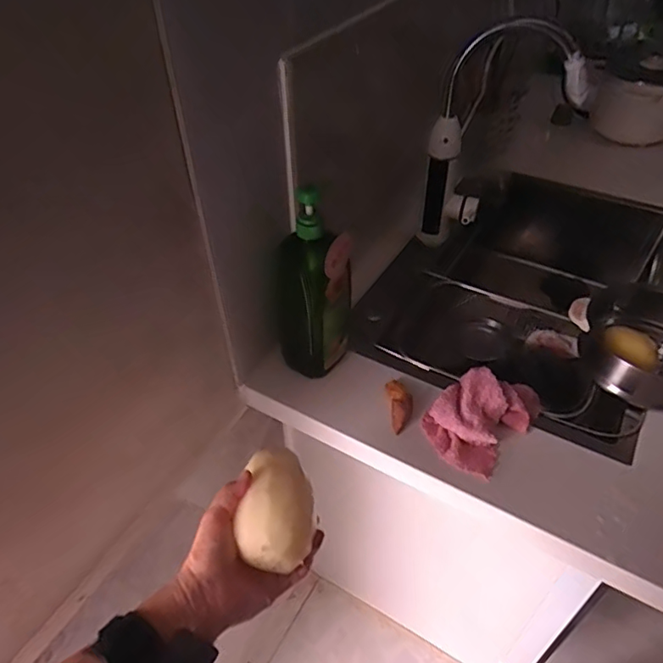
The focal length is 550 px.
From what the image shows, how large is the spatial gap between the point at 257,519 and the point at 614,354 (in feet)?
1.888

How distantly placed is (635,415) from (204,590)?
615 mm

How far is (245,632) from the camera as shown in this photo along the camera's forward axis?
1.223 m

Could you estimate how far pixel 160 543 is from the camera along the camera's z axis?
70.9 centimetres

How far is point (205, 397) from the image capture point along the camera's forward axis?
72.0cm

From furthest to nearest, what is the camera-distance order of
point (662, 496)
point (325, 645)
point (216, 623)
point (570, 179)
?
point (570, 179)
point (325, 645)
point (662, 496)
point (216, 623)

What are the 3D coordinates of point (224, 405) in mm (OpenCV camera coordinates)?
(-148, 102, 752)

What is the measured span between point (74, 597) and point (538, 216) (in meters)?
1.136

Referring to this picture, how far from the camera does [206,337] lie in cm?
68.0

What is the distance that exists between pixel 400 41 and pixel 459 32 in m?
0.153

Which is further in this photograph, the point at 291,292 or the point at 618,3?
the point at 618,3

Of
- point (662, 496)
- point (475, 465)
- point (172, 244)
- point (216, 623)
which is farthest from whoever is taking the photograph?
point (662, 496)

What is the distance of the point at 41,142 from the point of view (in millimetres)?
311

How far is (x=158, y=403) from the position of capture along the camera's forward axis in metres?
0.654

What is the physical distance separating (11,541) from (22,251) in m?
0.299

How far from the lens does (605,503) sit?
870mm

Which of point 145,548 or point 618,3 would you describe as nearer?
point 145,548

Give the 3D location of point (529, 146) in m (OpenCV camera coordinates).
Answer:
(0.523, -0.489, 1.442)

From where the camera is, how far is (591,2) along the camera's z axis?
164.8 centimetres

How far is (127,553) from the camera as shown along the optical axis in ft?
2.188

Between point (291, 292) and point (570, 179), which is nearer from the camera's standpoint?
point (291, 292)

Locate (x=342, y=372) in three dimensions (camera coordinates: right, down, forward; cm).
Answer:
(1.6, 6.0, 79.9)

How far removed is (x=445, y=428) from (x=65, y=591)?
1.583ft
